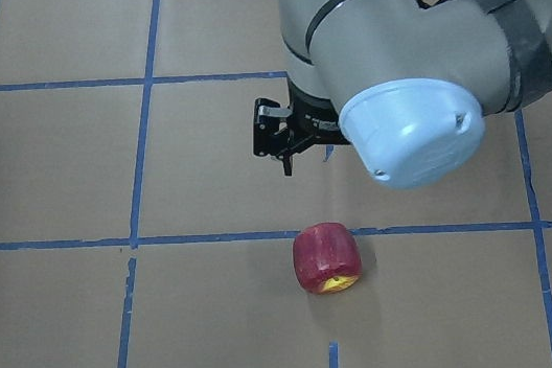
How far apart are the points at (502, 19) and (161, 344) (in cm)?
55.6
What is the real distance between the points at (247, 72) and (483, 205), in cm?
36.4
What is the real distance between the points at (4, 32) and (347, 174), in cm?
54.5
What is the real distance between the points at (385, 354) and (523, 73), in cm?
44.6
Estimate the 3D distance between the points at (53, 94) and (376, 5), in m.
0.68
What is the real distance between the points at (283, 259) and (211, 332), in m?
0.12
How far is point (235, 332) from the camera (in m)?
0.84
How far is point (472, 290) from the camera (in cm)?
84.4
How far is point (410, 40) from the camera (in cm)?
42.6
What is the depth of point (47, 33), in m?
1.04
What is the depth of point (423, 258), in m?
0.86
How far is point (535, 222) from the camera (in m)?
0.88
